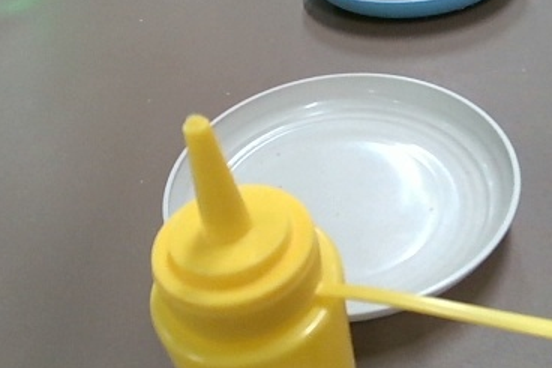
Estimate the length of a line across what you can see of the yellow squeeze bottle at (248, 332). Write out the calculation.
Actual size ≈ 4.2 cm
Opposite edges: (163, 345), (347, 318)
Size in pixels = sqrt((347 - 163)^2 + (345 - 318)^2) = 186 px
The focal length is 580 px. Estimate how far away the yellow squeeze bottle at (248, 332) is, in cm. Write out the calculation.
Distance from the camera = focal length * actual size / size in pixels = 580 * 4.2 / 186 = 13.1 cm
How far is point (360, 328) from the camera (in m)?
0.283
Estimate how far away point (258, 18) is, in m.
0.542
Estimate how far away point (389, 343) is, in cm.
27.5
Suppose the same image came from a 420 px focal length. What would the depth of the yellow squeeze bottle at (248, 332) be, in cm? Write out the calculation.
Distance from the camera = focal length * actual size / size in pixels = 420 * 4.2 / 186 = 9.5 cm
